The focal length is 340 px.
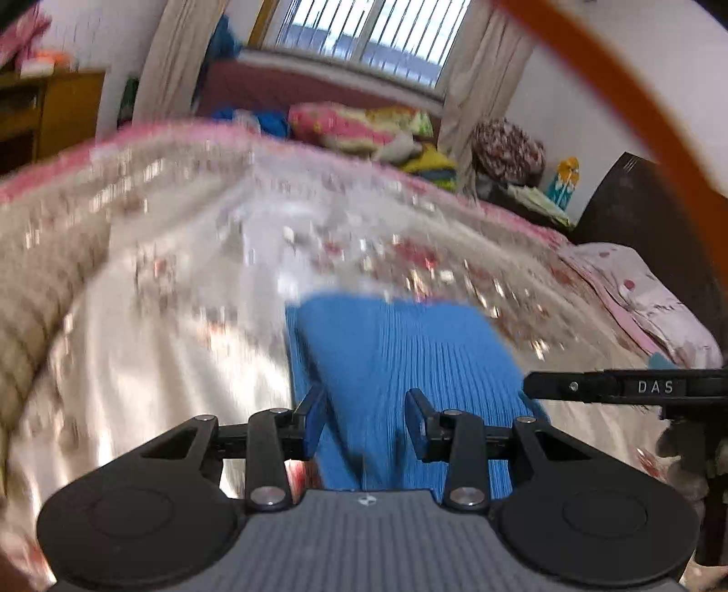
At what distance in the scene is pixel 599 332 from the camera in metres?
0.62

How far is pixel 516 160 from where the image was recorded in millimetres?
1771

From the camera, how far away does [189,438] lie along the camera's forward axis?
0.08 m

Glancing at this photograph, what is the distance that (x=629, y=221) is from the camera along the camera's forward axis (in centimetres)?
116.0

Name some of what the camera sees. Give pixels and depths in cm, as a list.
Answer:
- pink pillow [645,296]: 75.0 cm
- folded blue ribbed knit garment [401,345]: 23.2 cm
- dark headboard [650,218]: 104.7 cm
- shiny flowered bedspread [150,364]: 19.8 cm

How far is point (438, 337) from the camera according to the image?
0.26 metres

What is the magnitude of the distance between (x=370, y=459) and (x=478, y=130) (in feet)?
7.30

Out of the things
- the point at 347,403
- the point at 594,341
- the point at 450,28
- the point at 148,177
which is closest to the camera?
the point at 347,403

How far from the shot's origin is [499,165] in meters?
1.82

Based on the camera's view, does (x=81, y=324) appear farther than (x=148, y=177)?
No

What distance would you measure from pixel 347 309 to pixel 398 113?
6.464 feet

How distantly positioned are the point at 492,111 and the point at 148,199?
2289 millimetres

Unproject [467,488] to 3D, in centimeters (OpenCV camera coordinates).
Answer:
(2.1, 3.5, 6.1)

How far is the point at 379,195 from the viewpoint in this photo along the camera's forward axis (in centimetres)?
77.2

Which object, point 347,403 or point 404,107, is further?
point 404,107

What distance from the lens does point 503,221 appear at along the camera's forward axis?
44.91 inches

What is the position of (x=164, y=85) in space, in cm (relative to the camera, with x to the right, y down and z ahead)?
(-125.1, -141.9, 145.2)

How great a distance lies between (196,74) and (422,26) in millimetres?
1624
